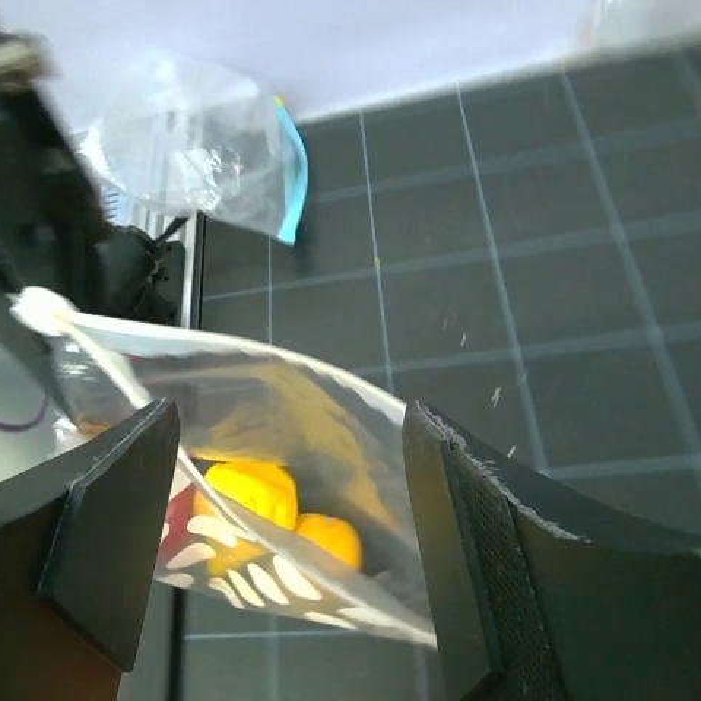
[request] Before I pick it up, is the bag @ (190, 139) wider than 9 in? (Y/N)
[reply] N
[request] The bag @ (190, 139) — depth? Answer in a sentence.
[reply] The bag @ (190, 139) sits 615 mm from the camera.
